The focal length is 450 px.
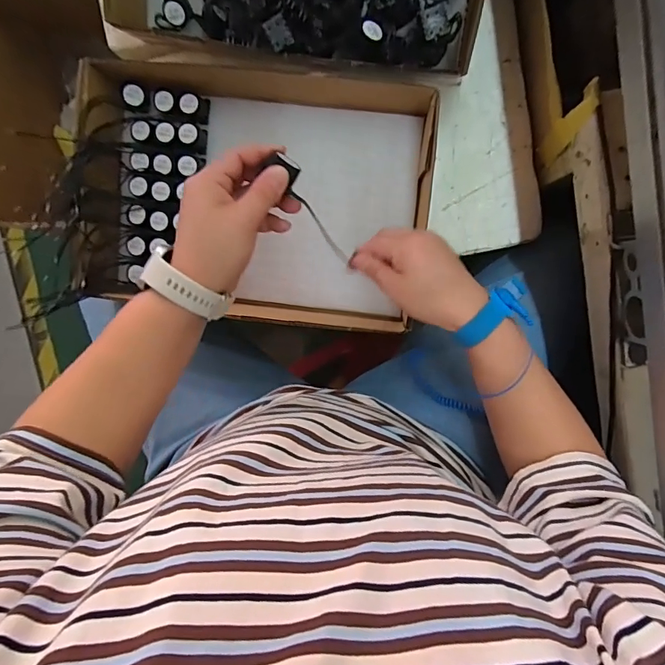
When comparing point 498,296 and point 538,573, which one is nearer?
point 538,573

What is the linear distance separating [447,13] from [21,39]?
64.1cm

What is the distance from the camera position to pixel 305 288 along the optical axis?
537 mm

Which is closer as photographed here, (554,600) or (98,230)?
(554,600)

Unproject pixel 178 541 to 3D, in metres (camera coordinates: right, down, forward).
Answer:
(-0.075, 0.103, 0.225)

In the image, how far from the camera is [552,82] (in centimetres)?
42.8

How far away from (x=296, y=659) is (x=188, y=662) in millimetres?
43

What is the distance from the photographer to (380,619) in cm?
20.1

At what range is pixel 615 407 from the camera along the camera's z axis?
15.81 inches

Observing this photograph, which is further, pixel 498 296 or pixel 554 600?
pixel 498 296

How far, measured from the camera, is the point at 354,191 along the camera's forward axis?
1.634ft

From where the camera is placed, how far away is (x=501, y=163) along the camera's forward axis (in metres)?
0.49

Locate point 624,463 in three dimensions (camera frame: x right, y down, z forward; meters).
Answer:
(0.273, 0.122, 0.398)

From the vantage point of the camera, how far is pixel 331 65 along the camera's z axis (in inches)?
17.28

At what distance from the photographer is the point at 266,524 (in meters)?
0.24

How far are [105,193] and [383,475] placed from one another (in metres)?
0.43

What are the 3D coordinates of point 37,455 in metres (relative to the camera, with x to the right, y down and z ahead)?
(-0.198, 0.083, 0.315)

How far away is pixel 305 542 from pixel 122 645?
0.09m

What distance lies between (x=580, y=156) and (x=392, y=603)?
39.6 centimetres

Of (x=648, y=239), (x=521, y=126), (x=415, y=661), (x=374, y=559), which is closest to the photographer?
(x=415, y=661)

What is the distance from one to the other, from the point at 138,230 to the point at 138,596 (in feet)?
1.32

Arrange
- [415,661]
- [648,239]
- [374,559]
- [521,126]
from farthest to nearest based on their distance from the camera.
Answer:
[521,126] → [648,239] → [374,559] → [415,661]

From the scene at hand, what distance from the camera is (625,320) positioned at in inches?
14.54
